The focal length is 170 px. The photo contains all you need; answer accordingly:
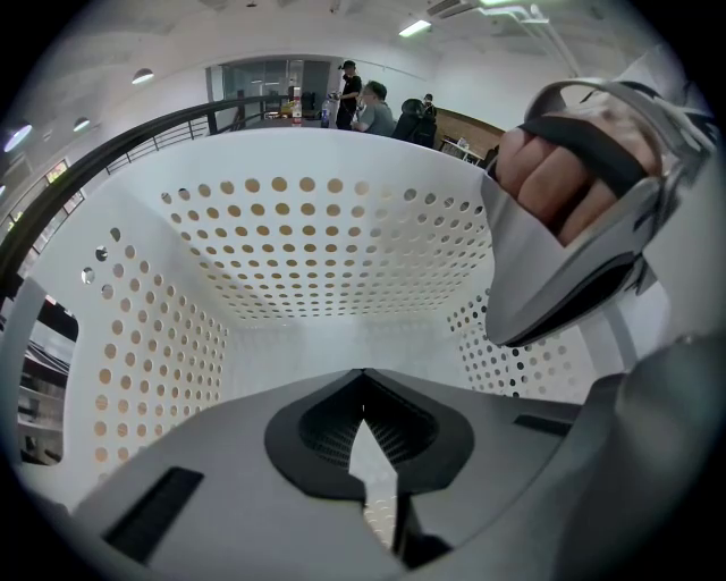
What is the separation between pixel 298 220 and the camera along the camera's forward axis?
0.385 feet

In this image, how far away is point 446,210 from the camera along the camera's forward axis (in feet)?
0.379

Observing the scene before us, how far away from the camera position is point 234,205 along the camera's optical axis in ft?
0.312

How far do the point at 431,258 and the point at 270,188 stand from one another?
0.481 feet

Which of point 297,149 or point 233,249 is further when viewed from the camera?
point 233,249

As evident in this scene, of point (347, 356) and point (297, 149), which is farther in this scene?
point (347, 356)

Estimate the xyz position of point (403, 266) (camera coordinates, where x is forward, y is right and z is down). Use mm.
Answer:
(159, 41, -20)

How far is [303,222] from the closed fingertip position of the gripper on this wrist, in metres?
0.113

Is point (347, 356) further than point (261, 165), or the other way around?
point (347, 356)

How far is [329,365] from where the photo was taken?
0.635ft

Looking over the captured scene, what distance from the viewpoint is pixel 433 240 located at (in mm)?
138

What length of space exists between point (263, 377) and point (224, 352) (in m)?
0.061

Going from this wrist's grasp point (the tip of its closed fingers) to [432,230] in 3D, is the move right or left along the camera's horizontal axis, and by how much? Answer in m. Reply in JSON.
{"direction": "right", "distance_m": 0.051}

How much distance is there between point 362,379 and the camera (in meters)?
0.094

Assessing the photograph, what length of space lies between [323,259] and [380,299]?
3.55 inches

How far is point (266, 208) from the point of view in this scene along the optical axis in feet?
0.356

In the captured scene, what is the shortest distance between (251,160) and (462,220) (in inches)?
6.04

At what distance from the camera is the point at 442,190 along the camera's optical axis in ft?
0.336

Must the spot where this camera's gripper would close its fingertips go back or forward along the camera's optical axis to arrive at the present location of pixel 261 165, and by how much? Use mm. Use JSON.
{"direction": "back", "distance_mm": 35}

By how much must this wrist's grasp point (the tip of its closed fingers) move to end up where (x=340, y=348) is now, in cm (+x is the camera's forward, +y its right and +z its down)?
(9.5, -3.2, 2.4)

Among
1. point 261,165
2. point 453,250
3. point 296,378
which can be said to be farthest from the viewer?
point 296,378

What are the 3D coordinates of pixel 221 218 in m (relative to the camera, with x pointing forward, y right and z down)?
(0.093, -0.094, -0.046)

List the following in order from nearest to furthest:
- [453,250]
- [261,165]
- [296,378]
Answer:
[261,165]
[453,250]
[296,378]

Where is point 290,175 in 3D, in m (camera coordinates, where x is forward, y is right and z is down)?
(0.100, -0.047, -0.076)

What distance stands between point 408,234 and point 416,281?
0.068 metres

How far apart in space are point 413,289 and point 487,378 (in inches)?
6.10

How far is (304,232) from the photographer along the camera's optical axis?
0.124 m
